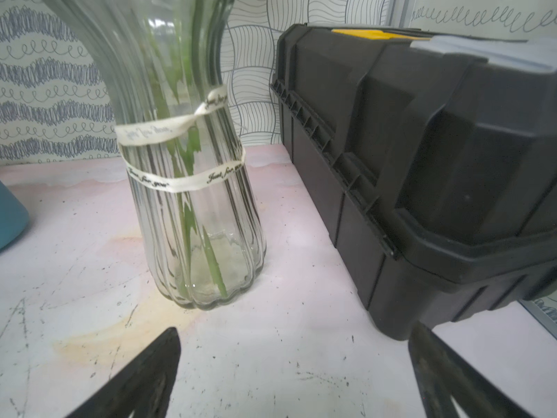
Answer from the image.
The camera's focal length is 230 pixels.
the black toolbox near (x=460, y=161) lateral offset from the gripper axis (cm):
right by 7.3
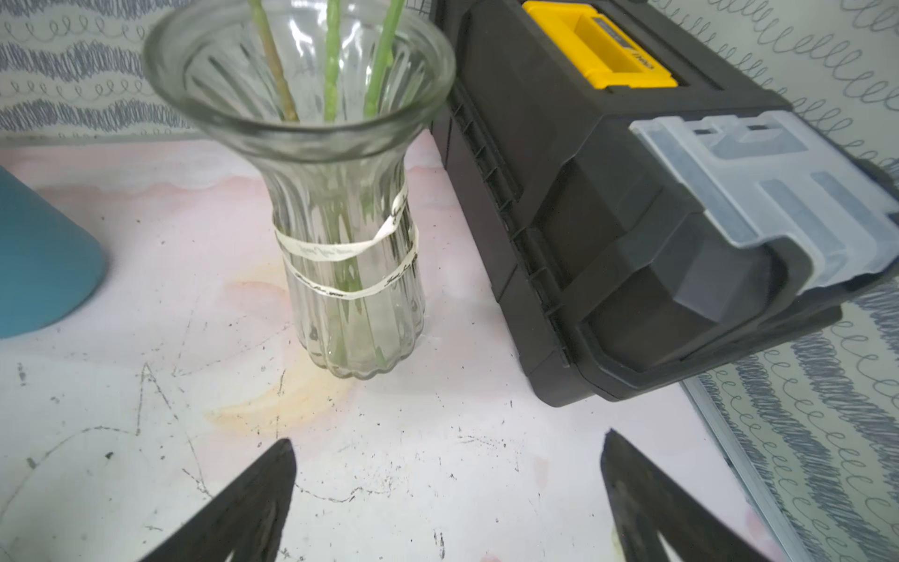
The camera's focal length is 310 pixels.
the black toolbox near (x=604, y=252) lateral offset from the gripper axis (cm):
right by 7.8
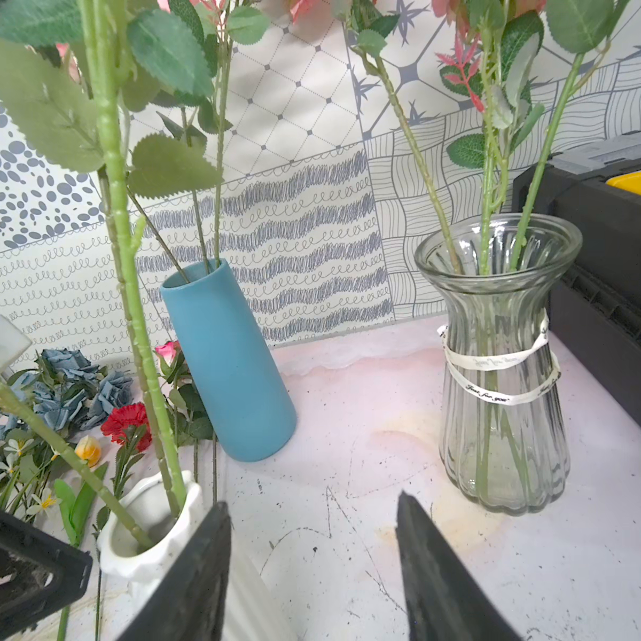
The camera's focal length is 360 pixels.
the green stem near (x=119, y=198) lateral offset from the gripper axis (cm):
left by 7.4
